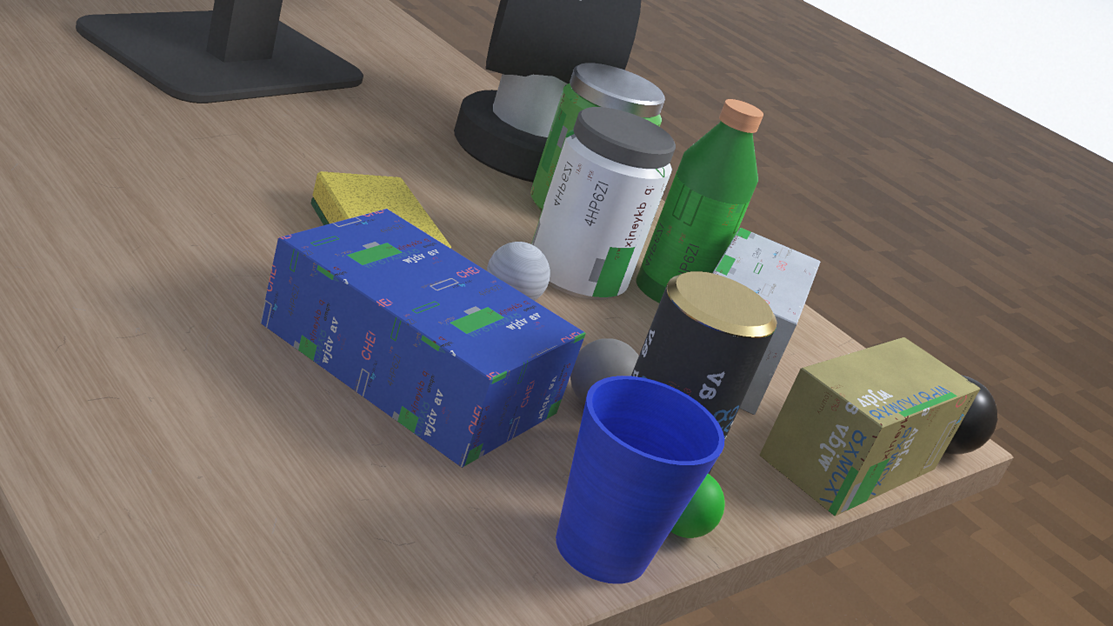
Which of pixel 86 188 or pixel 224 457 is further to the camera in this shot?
pixel 86 188

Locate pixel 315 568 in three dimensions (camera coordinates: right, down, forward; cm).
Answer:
(-11.5, 12.2, 56.4)

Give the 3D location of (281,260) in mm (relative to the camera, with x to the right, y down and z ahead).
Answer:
(-164, -31, 704)

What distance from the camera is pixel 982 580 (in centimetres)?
199.2

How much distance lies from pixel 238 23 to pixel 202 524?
0.605 m

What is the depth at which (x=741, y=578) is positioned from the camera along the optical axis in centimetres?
68.1

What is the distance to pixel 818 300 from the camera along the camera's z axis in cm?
280.0

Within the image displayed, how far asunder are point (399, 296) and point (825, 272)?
94.75 inches

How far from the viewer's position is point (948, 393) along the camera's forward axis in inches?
30.31

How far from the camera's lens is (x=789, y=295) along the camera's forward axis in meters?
0.816

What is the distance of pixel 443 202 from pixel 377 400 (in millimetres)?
308

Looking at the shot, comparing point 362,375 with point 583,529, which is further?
point 362,375

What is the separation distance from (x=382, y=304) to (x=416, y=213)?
8.15 inches

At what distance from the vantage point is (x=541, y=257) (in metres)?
0.831

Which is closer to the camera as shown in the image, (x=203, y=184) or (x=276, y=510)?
(x=276, y=510)

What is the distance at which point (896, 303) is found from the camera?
292.5 centimetres

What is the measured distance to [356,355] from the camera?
27.14 inches
